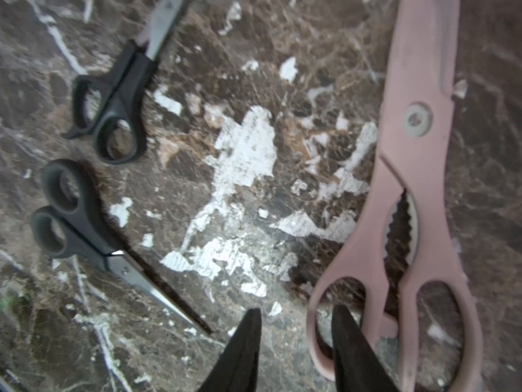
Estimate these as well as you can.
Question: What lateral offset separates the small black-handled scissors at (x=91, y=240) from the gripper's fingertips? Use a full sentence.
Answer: For the fingers to line up with the small black-handled scissors at (x=91, y=240), the hand should shift 0.122 m left.

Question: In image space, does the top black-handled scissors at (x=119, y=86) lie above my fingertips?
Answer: Yes.

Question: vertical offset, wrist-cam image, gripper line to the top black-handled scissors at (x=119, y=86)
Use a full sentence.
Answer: Aligning the fingers with the top black-handled scissors at (x=119, y=86), as seen in the wrist camera, takes a vertical move of 0.084 m up.

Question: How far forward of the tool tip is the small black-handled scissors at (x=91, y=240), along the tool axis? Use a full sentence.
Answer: The remaining forward travel before the fingers are even with the small black-handled scissors at (x=91, y=240) is 0.044 m.

